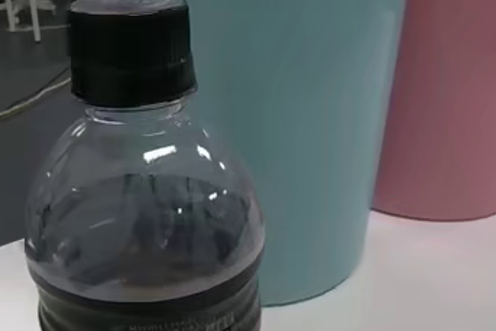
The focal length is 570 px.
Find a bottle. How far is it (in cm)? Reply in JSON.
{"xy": [143, 258], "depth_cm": 13.5}
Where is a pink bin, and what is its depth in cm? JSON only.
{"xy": [460, 123], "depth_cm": 35.6}
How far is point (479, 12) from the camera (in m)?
0.321
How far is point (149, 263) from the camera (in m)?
0.135
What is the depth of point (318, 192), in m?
0.287
